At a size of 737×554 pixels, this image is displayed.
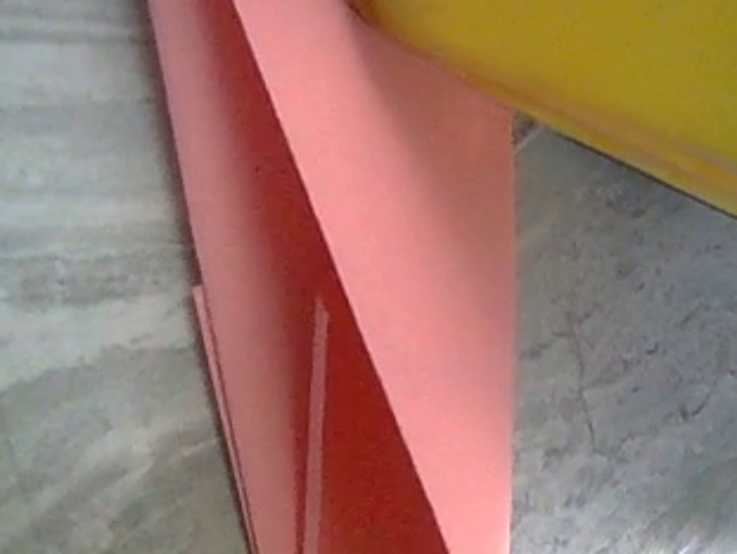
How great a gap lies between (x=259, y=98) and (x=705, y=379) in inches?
3.90

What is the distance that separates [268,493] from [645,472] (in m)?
0.073

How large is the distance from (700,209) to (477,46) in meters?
0.080

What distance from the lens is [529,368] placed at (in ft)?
0.367

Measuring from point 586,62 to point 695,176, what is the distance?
15mm

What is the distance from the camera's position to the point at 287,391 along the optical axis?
84 mm

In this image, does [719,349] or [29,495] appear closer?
[29,495]

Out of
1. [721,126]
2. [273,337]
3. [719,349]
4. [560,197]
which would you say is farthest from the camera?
[719,349]

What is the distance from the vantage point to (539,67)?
69mm

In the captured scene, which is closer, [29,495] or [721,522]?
[29,495]

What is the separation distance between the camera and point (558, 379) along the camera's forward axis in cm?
11.7

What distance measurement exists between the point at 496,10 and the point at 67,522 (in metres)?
0.050

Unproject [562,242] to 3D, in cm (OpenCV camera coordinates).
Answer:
(2.4, -0.4, 11.4)

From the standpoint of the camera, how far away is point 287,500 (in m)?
0.085

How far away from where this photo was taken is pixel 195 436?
0.079m

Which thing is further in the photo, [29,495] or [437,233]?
[437,233]

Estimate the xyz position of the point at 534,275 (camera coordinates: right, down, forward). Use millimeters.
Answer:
(20, 0, 111)

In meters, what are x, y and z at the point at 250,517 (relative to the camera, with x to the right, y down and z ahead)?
(-0.010, 0.021, 0.083)

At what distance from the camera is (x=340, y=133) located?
3.28 inches

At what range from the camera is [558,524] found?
4.71 inches

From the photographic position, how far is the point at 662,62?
0.209 feet

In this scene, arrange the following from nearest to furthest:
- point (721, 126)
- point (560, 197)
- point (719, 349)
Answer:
point (721, 126), point (560, 197), point (719, 349)

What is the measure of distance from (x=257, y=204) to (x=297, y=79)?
1.1cm
